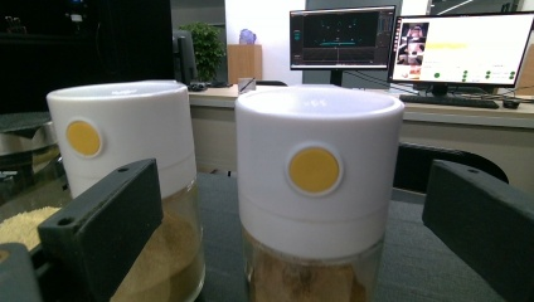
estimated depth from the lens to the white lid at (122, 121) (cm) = 11
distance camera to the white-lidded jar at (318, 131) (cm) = 7
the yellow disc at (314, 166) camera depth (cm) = 8
